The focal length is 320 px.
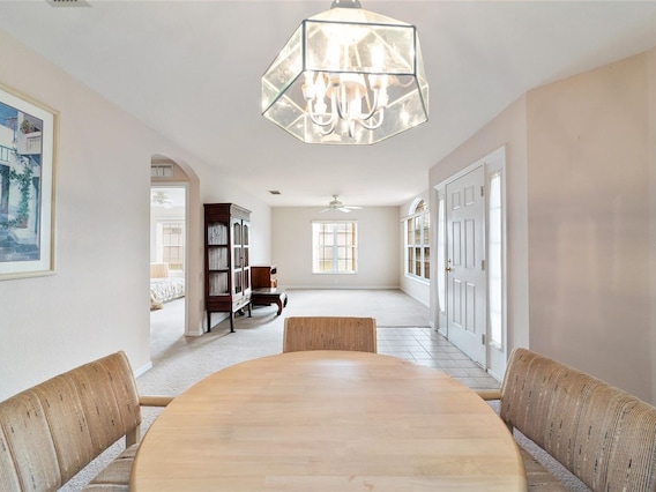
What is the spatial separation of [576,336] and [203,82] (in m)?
3.11

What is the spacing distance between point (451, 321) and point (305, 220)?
559cm

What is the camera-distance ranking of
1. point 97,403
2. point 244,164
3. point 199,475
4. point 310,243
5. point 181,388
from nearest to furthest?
point 199,475
point 97,403
point 181,388
point 244,164
point 310,243

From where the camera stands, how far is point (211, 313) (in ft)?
14.8

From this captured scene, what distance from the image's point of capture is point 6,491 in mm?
747

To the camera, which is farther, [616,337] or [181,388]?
[181,388]

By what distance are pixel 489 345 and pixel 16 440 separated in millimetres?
3220

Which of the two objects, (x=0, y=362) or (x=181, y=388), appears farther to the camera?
(x=181, y=388)

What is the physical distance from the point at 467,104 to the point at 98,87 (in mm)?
2779

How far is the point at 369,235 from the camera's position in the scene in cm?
873

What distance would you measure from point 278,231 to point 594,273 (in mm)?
7472

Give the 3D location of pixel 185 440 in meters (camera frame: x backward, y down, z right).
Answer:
(-0.80, 0.49, -0.36)

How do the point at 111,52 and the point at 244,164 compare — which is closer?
the point at 111,52

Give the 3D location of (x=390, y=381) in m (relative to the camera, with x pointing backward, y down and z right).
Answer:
(-1.15, 0.49, 0.23)

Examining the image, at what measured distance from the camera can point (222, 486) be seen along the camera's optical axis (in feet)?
2.11

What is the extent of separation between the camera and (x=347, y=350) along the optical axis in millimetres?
1642

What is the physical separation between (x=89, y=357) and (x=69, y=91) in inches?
73.6

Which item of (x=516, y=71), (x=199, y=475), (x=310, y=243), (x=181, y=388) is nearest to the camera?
(x=199, y=475)

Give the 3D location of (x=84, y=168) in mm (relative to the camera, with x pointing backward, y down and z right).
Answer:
(-2273, -556, -1735)

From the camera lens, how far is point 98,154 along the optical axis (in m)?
2.42

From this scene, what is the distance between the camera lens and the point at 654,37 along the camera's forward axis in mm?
1795

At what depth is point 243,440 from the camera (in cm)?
80

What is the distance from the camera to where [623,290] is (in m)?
2.03
